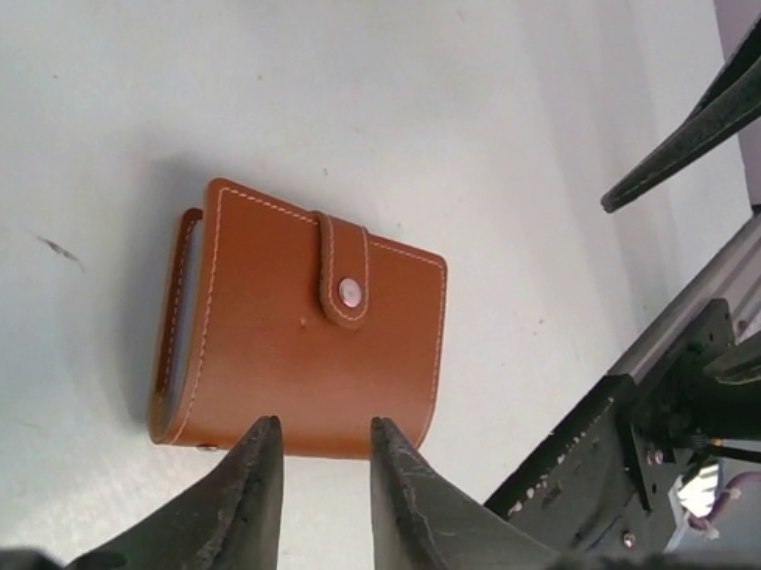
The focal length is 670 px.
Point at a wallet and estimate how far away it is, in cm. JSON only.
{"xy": [302, 301], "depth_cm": 20.8}
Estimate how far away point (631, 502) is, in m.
0.401
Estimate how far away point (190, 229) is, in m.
0.206
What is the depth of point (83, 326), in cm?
18.5
